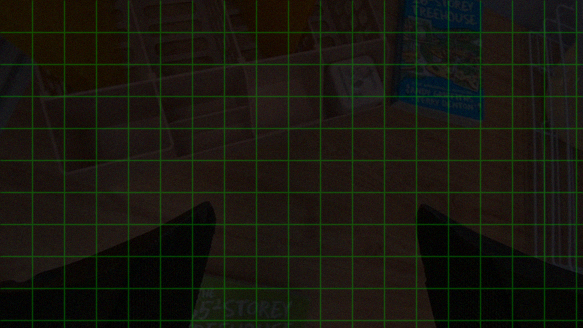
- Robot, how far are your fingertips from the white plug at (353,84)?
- approx. 26.6 centimetres
